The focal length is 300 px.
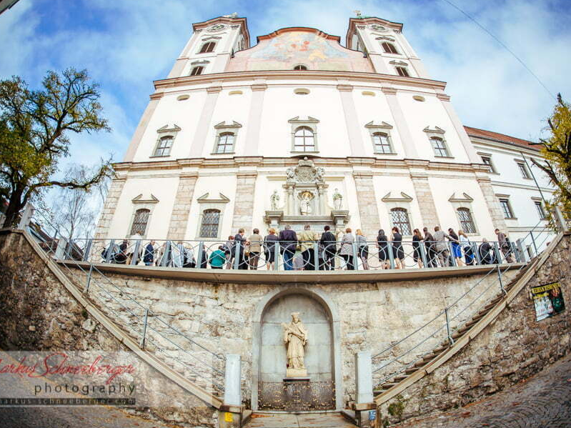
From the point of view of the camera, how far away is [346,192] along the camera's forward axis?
580 inches

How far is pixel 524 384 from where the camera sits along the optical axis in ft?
22.9

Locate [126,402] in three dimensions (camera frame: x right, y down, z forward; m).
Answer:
(-3.34, 3.97, 6.46)

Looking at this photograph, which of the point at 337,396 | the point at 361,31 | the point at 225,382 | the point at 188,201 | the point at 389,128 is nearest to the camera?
the point at 225,382

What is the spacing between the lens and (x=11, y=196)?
44.0 ft

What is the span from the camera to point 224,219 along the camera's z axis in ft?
46.2

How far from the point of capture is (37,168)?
12881 mm

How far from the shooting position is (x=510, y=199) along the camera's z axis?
822 inches

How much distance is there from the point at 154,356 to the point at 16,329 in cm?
428

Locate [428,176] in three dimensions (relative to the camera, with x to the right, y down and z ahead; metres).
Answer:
(7.56, -2.03, 15.66)

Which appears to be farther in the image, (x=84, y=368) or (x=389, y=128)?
(x=389, y=128)

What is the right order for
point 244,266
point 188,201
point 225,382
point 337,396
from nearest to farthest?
point 225,382 < point 337,396 < point 244,266 < point 188,201

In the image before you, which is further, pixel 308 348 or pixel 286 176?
pixel 286 176

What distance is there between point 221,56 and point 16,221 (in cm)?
1680

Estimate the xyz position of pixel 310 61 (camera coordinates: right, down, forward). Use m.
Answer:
(1.90, -11.50, 22.39)

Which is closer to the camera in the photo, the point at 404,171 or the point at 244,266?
the point at 244,266

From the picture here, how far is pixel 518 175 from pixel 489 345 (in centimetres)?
2116

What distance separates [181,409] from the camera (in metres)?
6.32

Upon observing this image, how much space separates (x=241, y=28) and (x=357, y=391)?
93.6 ft

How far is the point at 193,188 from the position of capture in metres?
15.1

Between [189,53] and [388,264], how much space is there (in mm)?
22340

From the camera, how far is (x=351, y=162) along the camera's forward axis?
15.5m

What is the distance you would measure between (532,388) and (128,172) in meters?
17.9
